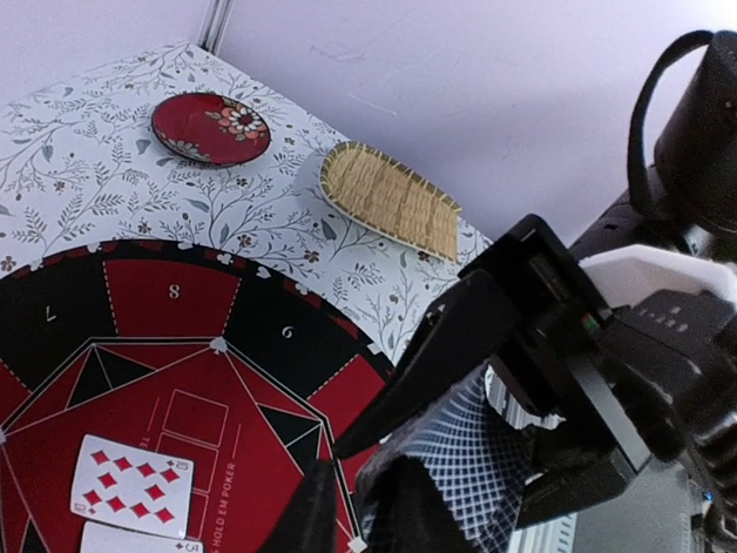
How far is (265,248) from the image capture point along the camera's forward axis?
409 millimetres

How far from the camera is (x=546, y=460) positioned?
0.125 m

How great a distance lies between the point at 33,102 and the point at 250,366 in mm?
448

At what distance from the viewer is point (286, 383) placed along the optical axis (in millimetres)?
331

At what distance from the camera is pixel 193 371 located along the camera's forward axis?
0.296 meters

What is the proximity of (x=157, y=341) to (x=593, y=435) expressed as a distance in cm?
30.8

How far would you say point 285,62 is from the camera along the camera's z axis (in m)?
0.637

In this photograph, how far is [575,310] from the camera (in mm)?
115

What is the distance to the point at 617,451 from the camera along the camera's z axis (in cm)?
10.5

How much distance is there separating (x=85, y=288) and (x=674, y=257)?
14.90 inches

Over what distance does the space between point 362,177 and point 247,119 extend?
0.597ft

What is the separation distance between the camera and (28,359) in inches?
8.95

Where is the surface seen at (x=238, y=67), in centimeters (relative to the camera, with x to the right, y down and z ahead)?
(-24.9, -40.1, 67.0)

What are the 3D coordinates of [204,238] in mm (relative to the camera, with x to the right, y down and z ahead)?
(-164, -37, 379)

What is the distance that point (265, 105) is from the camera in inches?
22.49

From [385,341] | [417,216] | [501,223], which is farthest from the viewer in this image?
[501,223]

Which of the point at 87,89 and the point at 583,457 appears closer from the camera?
the point at 583,457

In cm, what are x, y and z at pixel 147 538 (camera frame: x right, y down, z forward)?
(-15.0, 18.0, 20.4)

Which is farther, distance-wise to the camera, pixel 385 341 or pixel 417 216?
pixel 417 216

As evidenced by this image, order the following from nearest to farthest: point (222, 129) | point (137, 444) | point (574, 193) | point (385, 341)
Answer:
point (137, 444) → point (385, 341) → point (222, 129) → point (574, 193)

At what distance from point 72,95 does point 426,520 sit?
59.8cm

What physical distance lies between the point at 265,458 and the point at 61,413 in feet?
0.533
